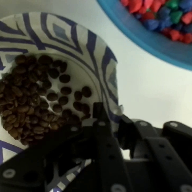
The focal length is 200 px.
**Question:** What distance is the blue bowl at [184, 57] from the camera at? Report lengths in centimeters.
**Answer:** In this image, the depth of the blue bowl at [184, 57] is roughly 11.3cm.

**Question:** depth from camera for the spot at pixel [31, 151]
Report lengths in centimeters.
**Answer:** The depth at the spot at pixel [31, 151] is 9.6cm.

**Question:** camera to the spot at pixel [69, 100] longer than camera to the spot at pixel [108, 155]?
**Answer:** Yes.

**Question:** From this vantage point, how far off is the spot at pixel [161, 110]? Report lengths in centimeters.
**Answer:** Looking through the camera, the spot at pixel [161, 110] is about 19.5cm away.

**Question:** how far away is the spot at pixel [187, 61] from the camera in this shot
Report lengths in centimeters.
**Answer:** The range from the camera to the spot at pixel [187, 61] is 11.1cm.

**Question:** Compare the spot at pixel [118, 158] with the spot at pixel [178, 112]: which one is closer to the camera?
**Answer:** The nearer to the camera, of the spot at pixel [118, 158] and the spot at pixel [178, 112], is the spot at pixel [118, 158].

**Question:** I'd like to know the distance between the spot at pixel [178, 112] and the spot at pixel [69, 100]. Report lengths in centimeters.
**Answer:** The distance of the spot at pixel [178, 112] from the spot at pixel [69, 100] is about 10.3cm.

